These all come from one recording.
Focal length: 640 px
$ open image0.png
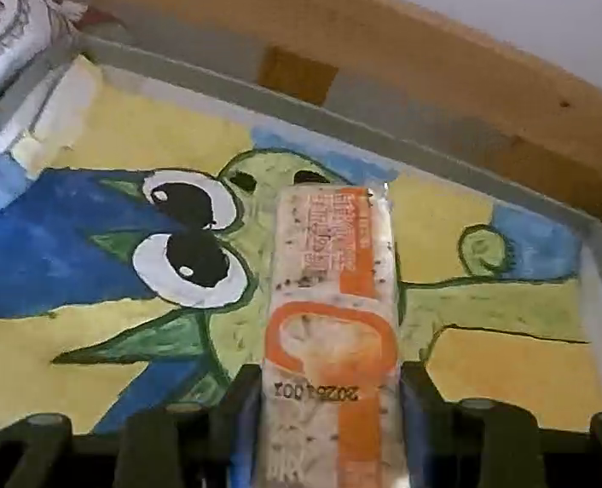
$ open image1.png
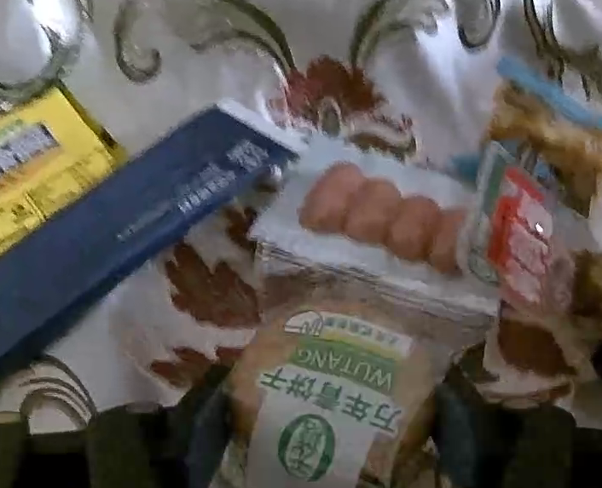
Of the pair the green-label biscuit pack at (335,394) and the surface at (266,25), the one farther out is the surface at (266,25).
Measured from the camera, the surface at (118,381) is 7.2 inches away.
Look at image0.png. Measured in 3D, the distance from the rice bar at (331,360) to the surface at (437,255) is 8.9 inches.
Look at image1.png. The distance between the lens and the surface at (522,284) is 7.0 inches.
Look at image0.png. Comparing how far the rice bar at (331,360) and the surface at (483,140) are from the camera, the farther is the surface at (483,140).
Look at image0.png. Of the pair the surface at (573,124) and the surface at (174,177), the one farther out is the surface at (573,124).
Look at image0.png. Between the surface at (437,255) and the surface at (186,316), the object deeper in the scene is the surface at (437,255).
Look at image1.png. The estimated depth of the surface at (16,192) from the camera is 8.0 inches.
